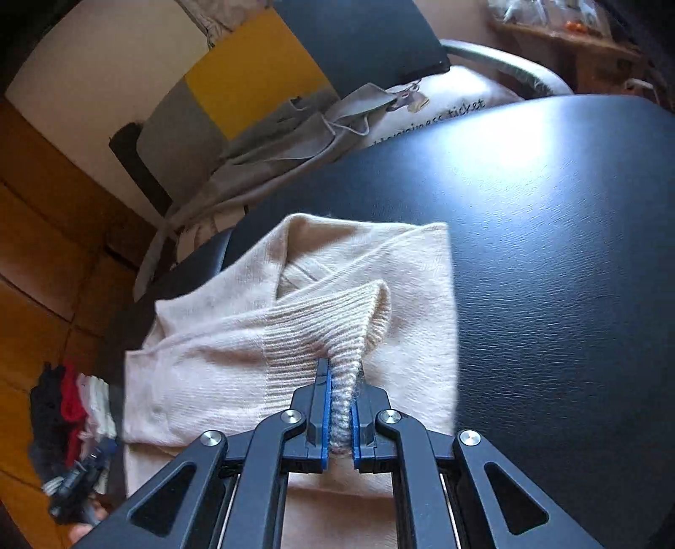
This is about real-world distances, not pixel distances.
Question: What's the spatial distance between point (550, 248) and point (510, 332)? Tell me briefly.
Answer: Roughly 0.069 m in a straight line.

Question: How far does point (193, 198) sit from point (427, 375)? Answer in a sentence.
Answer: It's about 0.904 m.

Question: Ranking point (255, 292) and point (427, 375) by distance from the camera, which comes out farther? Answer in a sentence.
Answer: Point (255, 292) is the more distant one.

